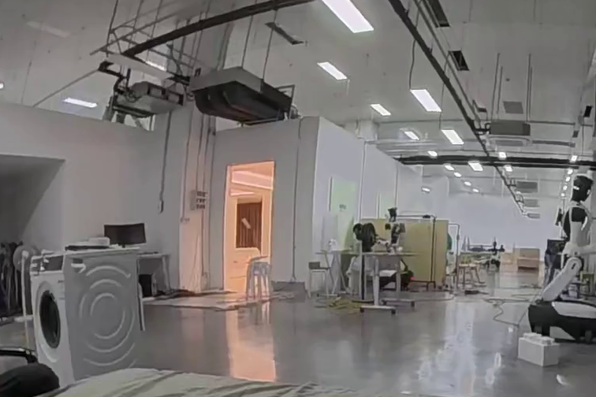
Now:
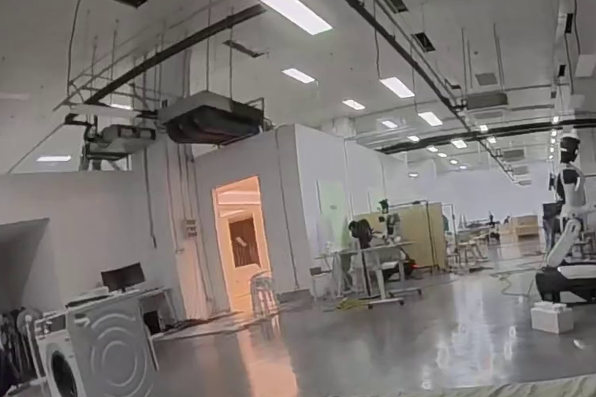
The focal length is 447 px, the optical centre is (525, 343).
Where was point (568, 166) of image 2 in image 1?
[578, 205]
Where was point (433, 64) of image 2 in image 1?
[464, 83]
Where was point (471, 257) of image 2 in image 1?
[468, 279]
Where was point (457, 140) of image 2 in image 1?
[474, 162]
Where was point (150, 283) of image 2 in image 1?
[150, 246]
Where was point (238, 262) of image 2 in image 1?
[240, 243]
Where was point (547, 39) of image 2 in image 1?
[578, 78]
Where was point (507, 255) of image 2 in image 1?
[504, 283]
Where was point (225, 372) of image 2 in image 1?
[208, 347]
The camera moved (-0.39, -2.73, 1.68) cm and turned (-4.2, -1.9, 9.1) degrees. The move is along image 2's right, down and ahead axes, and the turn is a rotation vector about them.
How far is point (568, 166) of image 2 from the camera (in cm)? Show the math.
In image 1: (578, 205)
Lens distortion: too large to triangulate
Depth ≈ 380.5 cm
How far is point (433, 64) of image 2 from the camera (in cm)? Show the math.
In image 1: (464, 83)
Lens distortion: too large to triangulate
Depth ≈ 678.5 cm
